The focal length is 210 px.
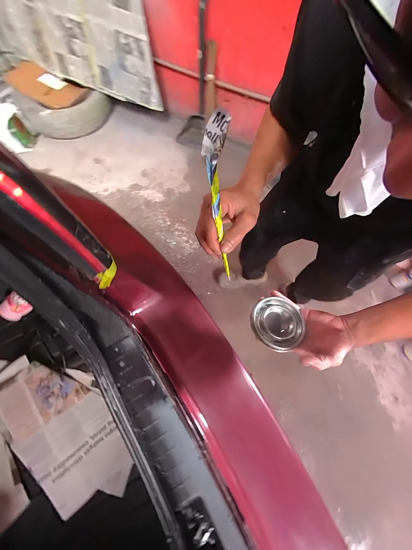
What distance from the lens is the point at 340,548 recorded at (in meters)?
0.46

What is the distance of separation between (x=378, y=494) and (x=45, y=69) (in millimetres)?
3481

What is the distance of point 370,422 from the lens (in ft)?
3.58

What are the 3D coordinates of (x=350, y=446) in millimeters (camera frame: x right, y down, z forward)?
(722, 857, 1053)

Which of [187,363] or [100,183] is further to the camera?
[100,183]

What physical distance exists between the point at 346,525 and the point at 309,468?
0.931ft

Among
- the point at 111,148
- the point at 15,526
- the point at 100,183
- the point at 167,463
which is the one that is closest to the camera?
the point at 167,463

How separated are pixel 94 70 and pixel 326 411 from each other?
2.53 meters

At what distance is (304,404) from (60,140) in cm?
240.0

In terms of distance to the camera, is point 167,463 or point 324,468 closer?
point 167,463

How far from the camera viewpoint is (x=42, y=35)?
1.42 m

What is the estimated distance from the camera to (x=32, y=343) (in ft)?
1.74

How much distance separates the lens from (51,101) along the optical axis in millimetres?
1638

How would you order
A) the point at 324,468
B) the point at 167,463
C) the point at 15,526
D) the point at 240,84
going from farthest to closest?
the point at 240,84
the point at 324,468
the point at 15,526
the point at 167,463

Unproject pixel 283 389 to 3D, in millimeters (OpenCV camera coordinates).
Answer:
(404, 599, 1099)

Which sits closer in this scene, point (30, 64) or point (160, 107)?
point (160, 107)

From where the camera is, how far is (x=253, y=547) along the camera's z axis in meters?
0.33

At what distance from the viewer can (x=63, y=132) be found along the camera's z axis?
1587 mm

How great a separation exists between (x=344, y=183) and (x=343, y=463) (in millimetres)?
1401

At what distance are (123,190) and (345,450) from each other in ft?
6.41

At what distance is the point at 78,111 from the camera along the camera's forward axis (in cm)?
144.8

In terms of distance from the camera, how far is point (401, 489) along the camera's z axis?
1.04m

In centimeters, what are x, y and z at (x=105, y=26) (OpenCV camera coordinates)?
(-56.1, -139.1, 117.7)
